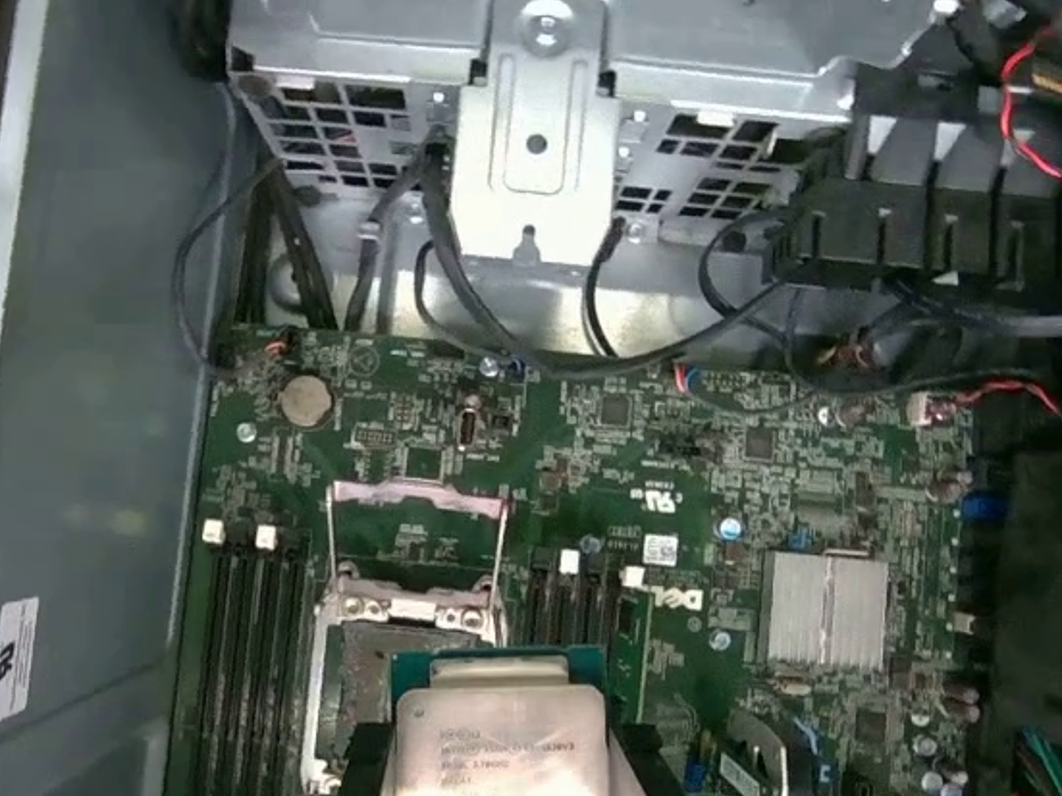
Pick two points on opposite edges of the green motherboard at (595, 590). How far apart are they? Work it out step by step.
True span ≈ 30.2 cm
Endpoints: (188, 579), (954, 601)
Span in pixels = √((954 − 188)² + (601 − 579)²) = 766 px
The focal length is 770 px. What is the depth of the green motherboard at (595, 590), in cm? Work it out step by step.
Distance = focal length × true span ÷ span in pixels = 770 × 30.2 ÷ 766 = 30.4 cm
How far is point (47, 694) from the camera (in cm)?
21.2
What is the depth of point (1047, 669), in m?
0.252
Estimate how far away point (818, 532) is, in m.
0.300
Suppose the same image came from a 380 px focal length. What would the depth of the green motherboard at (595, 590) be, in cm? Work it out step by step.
Distance = focal length × true span ÷ span in pixels = 380 × 30.2 ÷ 766 = 15.0 cm
